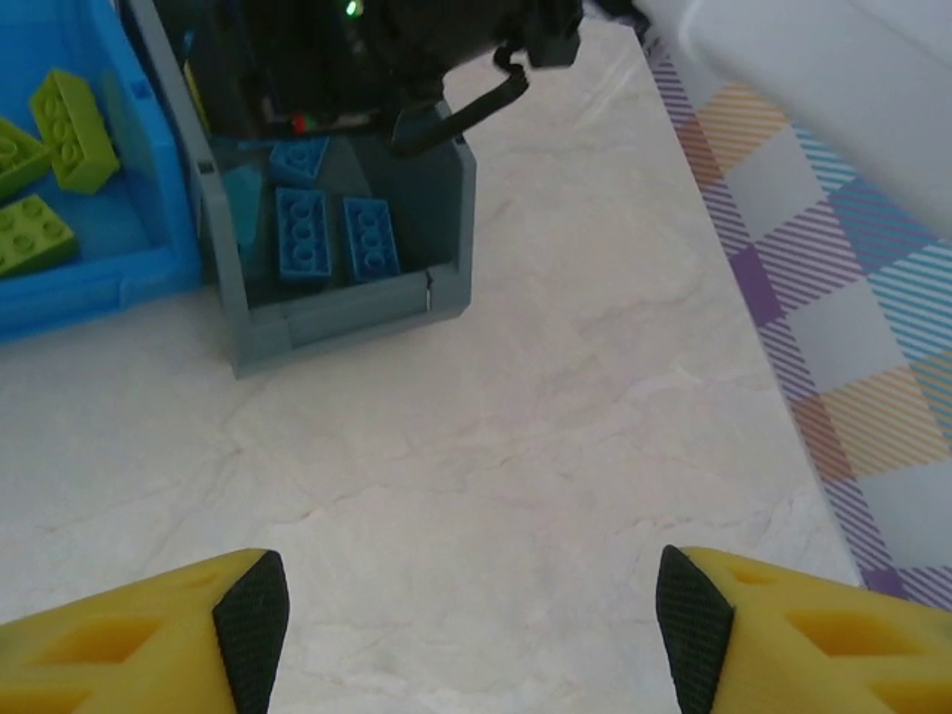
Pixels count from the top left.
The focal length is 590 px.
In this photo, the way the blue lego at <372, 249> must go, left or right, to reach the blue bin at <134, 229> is left.
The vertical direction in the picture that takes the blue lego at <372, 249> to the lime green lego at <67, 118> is up.
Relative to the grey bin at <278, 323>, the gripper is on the right.
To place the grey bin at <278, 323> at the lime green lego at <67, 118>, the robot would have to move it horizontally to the left in the image.
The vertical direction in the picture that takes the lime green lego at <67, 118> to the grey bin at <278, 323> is down.
